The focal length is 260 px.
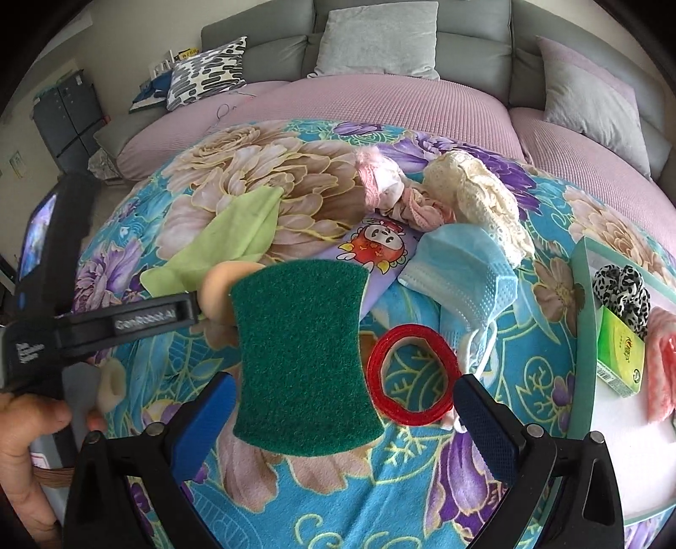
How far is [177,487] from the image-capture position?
0.138 feet

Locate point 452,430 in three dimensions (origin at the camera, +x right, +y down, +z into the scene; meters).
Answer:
(0.064, 0.077, 0.129)

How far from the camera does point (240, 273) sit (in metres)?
0.146

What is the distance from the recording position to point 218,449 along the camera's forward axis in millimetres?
130

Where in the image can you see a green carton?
(620, 354)

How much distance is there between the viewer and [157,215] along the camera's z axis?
263 millimetres

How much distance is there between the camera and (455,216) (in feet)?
0.551

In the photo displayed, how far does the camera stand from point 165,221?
0.831ft

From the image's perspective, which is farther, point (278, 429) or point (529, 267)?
point (529, 267)

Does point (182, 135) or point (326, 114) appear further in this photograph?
point (182, 135)

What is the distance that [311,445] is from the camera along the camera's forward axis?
107mm

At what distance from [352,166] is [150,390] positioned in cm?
29.3

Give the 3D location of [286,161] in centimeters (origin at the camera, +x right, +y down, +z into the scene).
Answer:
(-6.9, -16.7, 28.2)

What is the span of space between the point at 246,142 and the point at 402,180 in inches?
11.28

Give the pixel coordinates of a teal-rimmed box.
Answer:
(582, 296)

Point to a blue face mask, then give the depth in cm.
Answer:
(460, 270), 12.9 cm

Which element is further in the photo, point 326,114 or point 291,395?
point 326,114

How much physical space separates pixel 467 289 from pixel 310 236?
13.4 centimetres

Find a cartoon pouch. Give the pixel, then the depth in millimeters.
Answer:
(371, 249), 177 millimeters

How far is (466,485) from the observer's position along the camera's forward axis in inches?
4.27

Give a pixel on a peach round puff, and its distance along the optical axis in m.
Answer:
(219, 287), 0.141 m

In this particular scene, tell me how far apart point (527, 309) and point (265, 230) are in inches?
8.91

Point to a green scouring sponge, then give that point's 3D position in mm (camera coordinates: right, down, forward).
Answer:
(299,359), at (-20, 29, 120)
